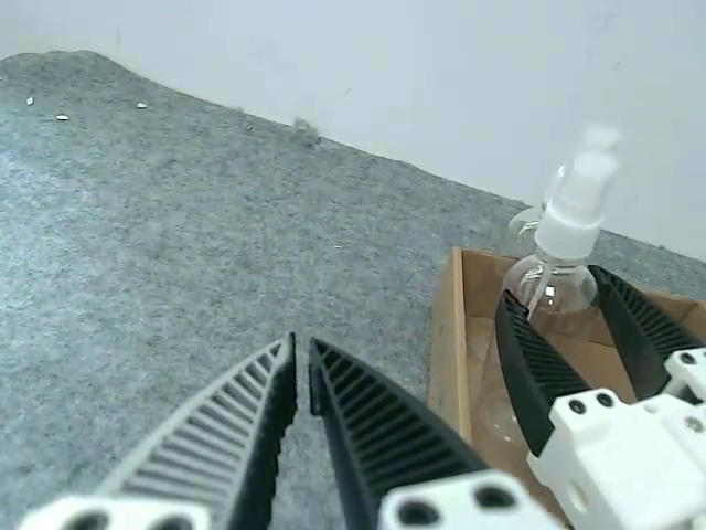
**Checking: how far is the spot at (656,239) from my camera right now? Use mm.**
498

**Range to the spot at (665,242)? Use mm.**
497

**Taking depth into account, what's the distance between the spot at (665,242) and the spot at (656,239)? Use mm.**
9

